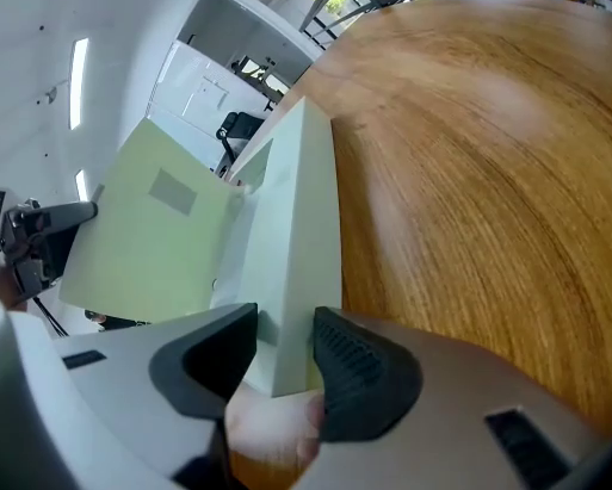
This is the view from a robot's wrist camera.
<question>Out of the surface at 370,223 and the surface at 375,63, which one is the farther away?</question>
<answer>The surface at 375,63</answer>
<question>Out of the surface at 400,228 and the surface at 401,67, which one is the farther away?</question>
<answer>The surface at 401,67</answer>
<question>Out of the surface at 314,95 and the surface at 326,174, which one is the farther away?</question>
<answer>The surface at 314,95</answer>
<question>What's the distance from my viewpoint to the surface at 243,123?</question>
<answer>2.150 m</answer>
<question>So how far is the surface at 400,228 from the surface at 375,63?</question>
<answer>0.283 m</answer>
<question>how far away is the surface at 314,95 from the surface at 401,67</question>
<answer>0.241 m</answer>
